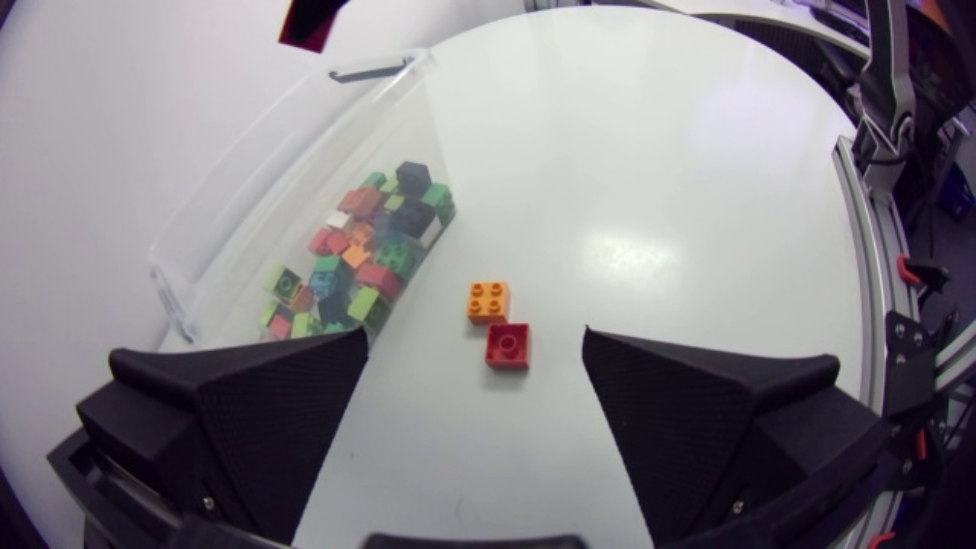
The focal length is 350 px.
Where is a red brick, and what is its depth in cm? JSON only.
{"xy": [508, 346], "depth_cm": 26.3}
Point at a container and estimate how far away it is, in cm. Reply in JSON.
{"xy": [229, 199], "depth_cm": 28.6}
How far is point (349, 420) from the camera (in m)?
0.27
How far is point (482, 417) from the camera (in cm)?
24.5
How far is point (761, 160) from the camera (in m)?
0.30
